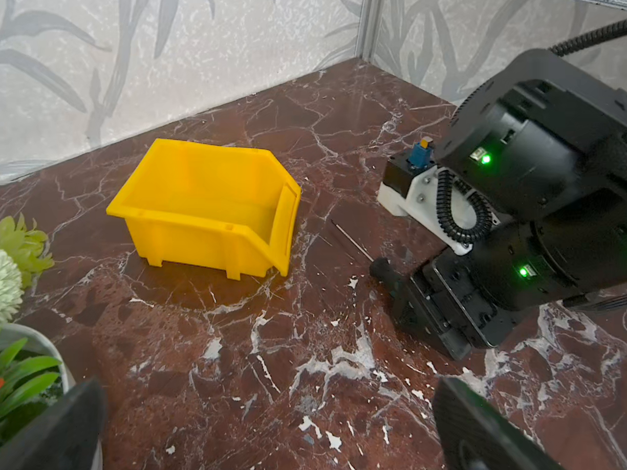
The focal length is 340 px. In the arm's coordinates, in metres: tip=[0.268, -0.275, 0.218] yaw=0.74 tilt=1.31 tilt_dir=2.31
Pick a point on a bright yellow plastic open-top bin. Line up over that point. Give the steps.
Bright yellow plastic open-top bin: at (207, 202)
Going straight down, the gripper lands: below the image
Error right in the image ~ -0.079 m
Error up in the image ~ 0.298 m
Image right, in the arm's axes = (cos(yaw), sin(yaw)) = (cos(0.74), sin(0.74)) = (0.738, 0.674)
Image up, in the arm's axes = (-sin(yaw), cos(yaw)) = (-0.674, 0.738)
Move = error right * image right + error up * image up = -0.079 * (0.738, 0.674) + 0.298 * (-0.674, 0.738) = (-0.259, 0.167) m
Goal = tip + move = (0.268, -0.275) + (-0.259, 0.167) = (0.009, -0.108) m
Distance to move = sqrt((-0.259)**2 + 0.167**2) = 0.308 m
Lined up before moving (within 0.02 m)? 0.308 >= 0.02, so no
